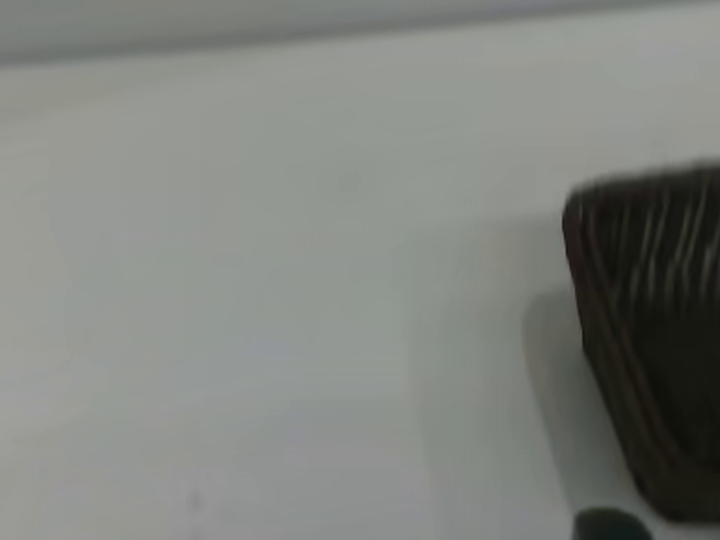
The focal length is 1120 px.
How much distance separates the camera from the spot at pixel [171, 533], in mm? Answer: 573 mm.
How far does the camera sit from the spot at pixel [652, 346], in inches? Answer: 24.7 in.
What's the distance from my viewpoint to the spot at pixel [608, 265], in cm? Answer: 61.9 cm.
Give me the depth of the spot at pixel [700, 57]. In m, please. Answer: 0.810 m.
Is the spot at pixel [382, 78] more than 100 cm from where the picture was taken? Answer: Nope.
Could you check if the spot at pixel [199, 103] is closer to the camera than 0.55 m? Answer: Nope.
